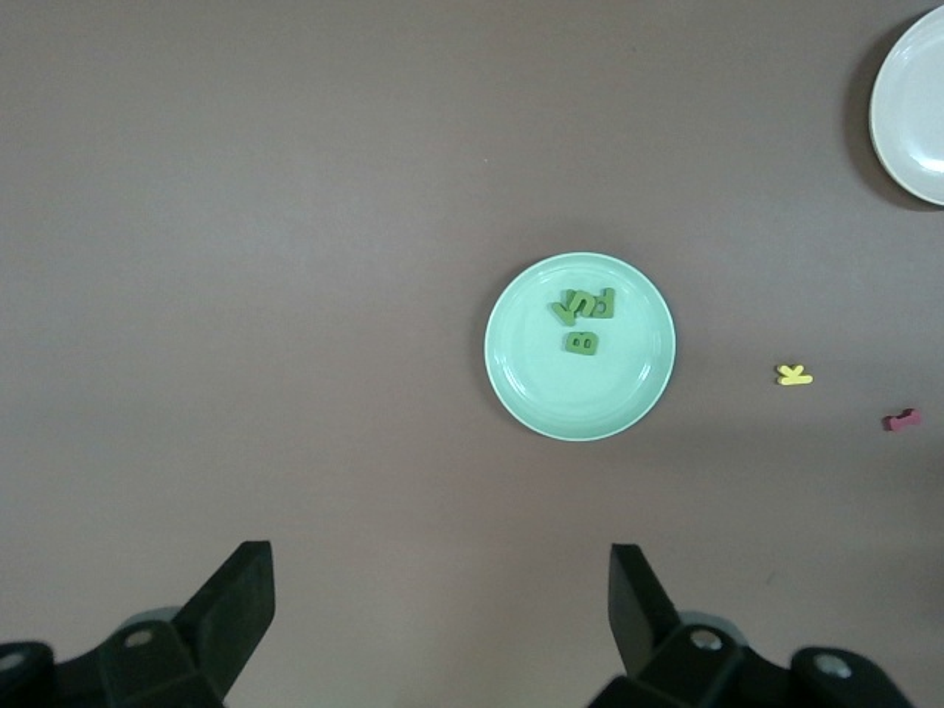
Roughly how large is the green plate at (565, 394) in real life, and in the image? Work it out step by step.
Real size ≈ 19.9 cm
Edges: (579, 252), (579, 440)
Size in the image = 440 − 252 = 188 px
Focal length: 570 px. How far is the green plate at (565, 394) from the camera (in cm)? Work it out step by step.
Depth = focal length × real size / size in the image = 570 × 19.9 / 188 = 60.3 cm
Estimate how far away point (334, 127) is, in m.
0.60
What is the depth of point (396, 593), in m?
0.67
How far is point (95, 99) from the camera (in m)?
0.61
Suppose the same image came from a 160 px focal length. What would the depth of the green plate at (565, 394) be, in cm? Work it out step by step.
Depth = focal length × real size / size in the image = 160 × 19.9 / 188 = 16.9 cm
